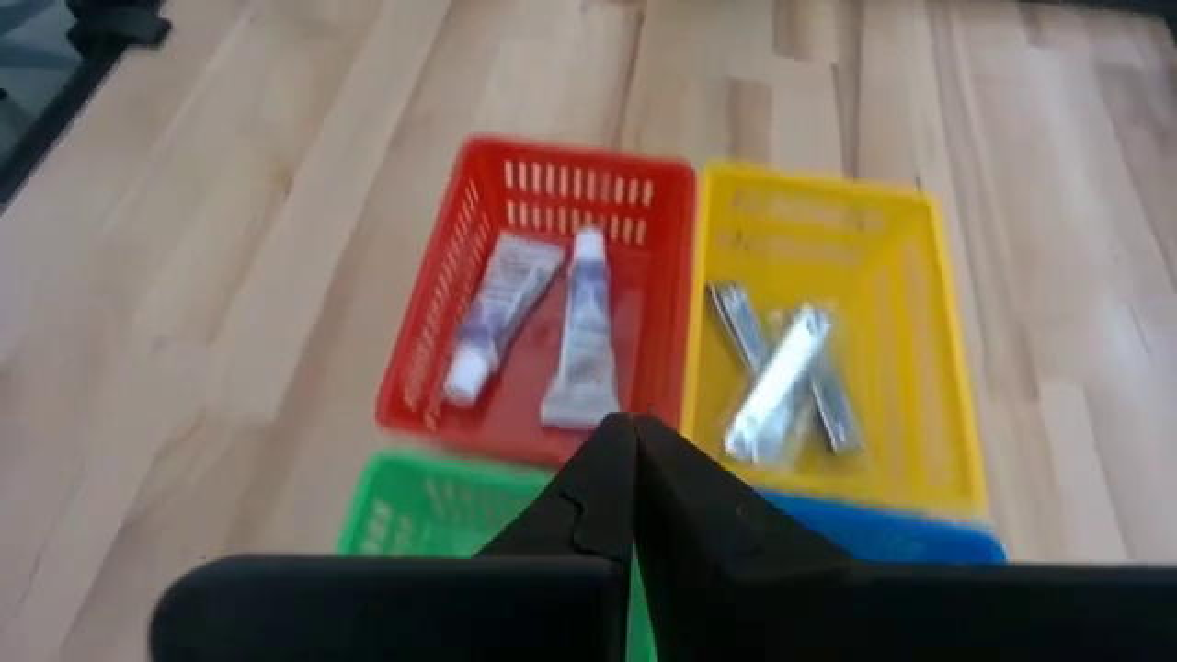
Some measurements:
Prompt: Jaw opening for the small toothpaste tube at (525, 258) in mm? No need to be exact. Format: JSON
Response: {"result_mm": 24}

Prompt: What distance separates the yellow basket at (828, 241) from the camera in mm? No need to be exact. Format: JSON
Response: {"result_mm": 306}

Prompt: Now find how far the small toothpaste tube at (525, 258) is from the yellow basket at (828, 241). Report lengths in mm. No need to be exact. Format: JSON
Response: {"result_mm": 157}

